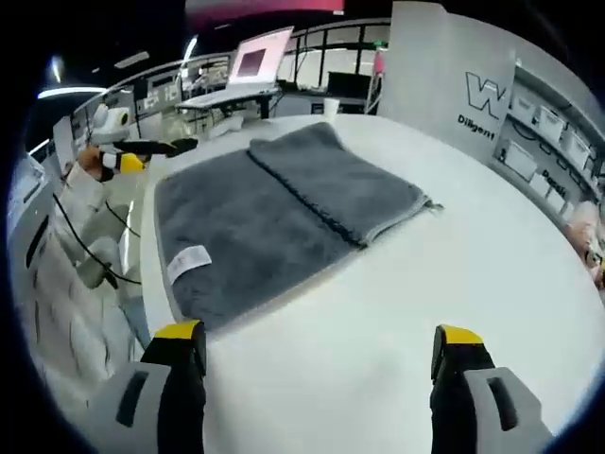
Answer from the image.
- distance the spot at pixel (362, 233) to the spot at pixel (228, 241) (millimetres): 149
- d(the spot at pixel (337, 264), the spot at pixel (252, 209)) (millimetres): 136
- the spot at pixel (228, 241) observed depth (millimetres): 210
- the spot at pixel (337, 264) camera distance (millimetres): 190
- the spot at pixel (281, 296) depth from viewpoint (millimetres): 164
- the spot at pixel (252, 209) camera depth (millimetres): 256
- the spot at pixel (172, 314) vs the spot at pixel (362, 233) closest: spot at pixel (172, 314)
